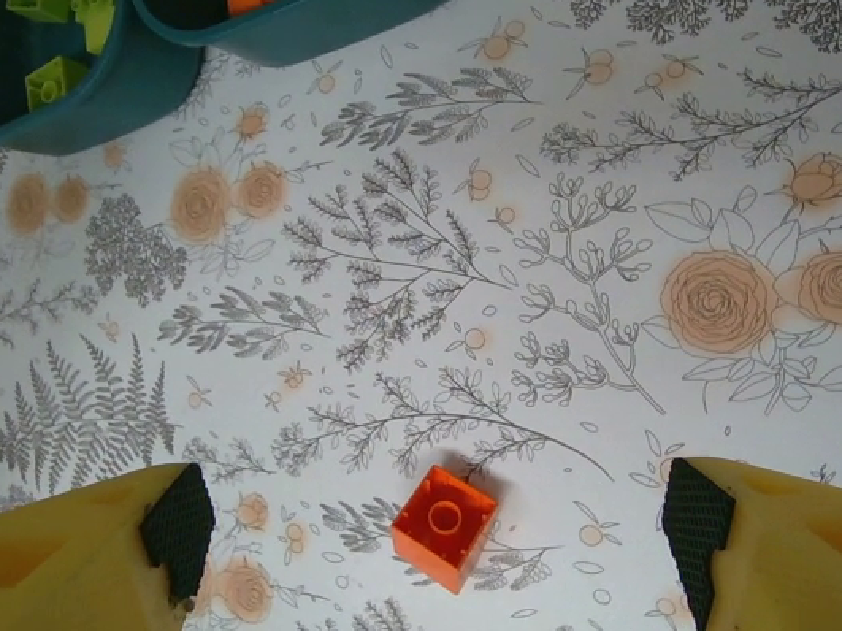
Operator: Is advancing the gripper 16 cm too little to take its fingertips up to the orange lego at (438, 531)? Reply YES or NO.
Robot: NO
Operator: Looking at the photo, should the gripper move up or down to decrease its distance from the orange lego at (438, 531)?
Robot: down
